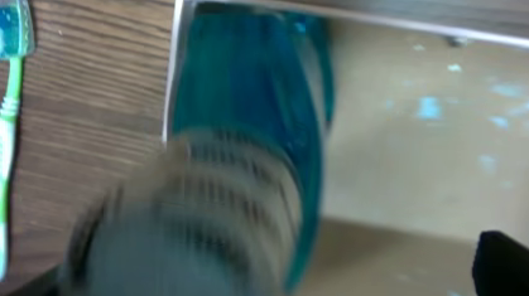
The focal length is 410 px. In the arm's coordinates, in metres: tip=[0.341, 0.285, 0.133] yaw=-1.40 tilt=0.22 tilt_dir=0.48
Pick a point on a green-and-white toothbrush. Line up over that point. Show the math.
Green-and-white toothbrush: at (0, 5)
Where the gripper would land: (320, 114)
Gap right in the picture ≈ -0.168 m
Gap up in the picture ≈ 0.058 m
Picture right, in the arm's axes = (cos(yaw), sin(yaw)) = (cos(-1.40), sin(-1.40)) = (0.170, -0.985)
Picture up, in the arm's axes = (-sin(yaw), cos(yaw)) = (0.985, 0.170)
Move = gap right × picture right + gap up × picture up = -0.168 × (0.170, -0.985) + 0.058 × (0.985, 0.170) = (0.029, 0.175) m
Target = tip + move = (0.341, 0.285) + (0.029, 0.175) = (0.370, 0.460) m
Distance to move = √(0.029² + 0.175²) = 0.177 m
Already lined up (within 0.02 m)? 0.177 ≥ 0.02, so no
